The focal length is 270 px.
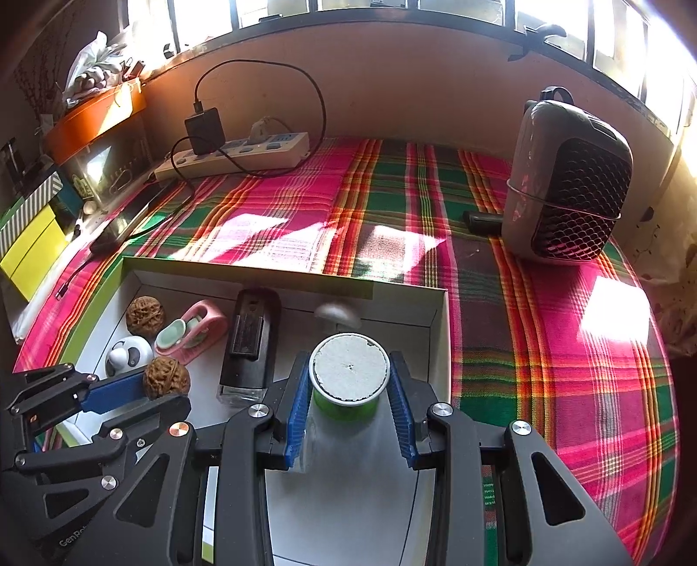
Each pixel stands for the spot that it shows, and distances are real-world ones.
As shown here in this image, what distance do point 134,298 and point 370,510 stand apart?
23.1 centimetres

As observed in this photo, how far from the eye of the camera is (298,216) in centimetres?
23.2

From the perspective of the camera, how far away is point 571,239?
0.148 metres

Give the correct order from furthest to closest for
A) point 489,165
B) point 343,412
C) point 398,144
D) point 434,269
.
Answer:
point 398,144, point 489,165, point 434,269, point 343,412

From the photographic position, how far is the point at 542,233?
0.497ft

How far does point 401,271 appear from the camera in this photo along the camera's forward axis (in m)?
0.183

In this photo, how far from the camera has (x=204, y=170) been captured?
31.4 cm

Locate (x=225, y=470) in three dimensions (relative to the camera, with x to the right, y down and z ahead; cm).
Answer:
(-3.0, 4.5, 5.1)

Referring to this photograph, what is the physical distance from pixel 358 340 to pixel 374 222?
132 mm

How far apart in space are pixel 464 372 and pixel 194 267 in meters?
0.175

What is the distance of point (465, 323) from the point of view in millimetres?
155

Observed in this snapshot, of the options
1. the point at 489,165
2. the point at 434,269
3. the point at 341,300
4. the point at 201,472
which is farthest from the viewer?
the point at 489,165

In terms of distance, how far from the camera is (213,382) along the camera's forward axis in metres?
0.135

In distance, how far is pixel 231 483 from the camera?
47 millimetres

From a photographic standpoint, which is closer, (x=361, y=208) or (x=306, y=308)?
(x=306, y=308)

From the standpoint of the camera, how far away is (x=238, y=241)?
213 mm

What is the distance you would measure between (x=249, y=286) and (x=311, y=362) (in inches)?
2.74

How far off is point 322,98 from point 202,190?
8.53 inches

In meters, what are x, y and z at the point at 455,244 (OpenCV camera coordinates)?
(0.088, -0.038, 0.200)

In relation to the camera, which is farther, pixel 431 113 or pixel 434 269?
pixel 431 113

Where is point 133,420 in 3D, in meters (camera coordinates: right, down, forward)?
(-0.099, 0.060, 0.084)

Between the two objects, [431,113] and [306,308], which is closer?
[306,308]

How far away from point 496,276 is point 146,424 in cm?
23.7
